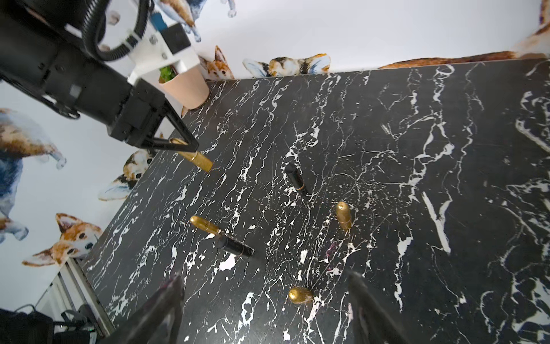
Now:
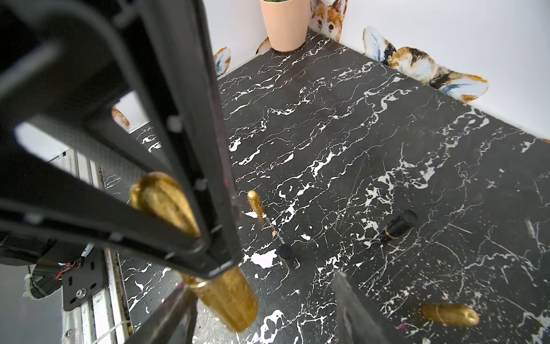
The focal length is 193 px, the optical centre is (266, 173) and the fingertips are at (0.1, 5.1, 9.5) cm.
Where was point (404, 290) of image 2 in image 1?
[325, 220]
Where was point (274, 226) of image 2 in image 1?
[228, 234]
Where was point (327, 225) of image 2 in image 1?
[264, 209]
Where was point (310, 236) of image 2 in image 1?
[255, 224]
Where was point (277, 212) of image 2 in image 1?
[227, 223]
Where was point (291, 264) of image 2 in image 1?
[247, 253]
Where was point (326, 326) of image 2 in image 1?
[285, 281]
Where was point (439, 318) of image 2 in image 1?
[349, 224]
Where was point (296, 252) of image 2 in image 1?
[248, 242]
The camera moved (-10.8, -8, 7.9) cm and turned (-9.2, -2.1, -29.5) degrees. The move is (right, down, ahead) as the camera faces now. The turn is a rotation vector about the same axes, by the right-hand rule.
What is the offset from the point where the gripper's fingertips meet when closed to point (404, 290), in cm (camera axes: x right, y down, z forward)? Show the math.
Same point in image 1: (325, 220)
Lens distortion: small
With the camera's turn undone = (325, 220) rotated by (9.2, 2.1, 29.5) degrees = (308, 214)
Shift in x = 308 - 404 = -96 px
Pixels from centre = 308 - 266 = 42 px
Depth = (focal length × move right - pixels from centre × move ahead) / shift = (193 × (-10.8) - 42 × 7.9) / (-96) = (-2084.4 - 331.8) / (-96) = -2416.2 / (-96) = 25.2 cm
Right of the camera ≈ 18.1 cm
Down from the camera ≈ 14.3 cm
From the fingertips = (right, down, depth) - fingertips = (18.1, 14.3, 25.2) - (0.1, 5.1, 9.5) = (18.0, 9.2, 15.7) cm
Between the fingers? no
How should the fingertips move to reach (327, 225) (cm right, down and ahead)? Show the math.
Same point in image 1: (264, 209)
Lens distortion: small
With the camera's turn undone = (264, 209) rotated by (9.2, 2.1, 29.5) degrees = (261, 175)
Shift in x = 261 - 327 = -66 px
Pixels from centre = 261 - 266 = -5 px
Depth = (focal length × move right - pixels from centre × move ahead) / shift = (193 × (-10.8) - (-5) × 7.9) / (-66) = (-2084.4 - (-39.5)) / (-66) = -2044.9 / (-66) = 31.0 cm
Right of the camera ≈ 9.7 cm
Down from the camera ≈ 7.8 cm
From the fingertips = (right, down, depth) - fingertips = (9.7, 7.8, 31.0) - (0.1, 5.1, 9.5) = (9.6, 2.7, 21.5) cm
Between the fingers? no
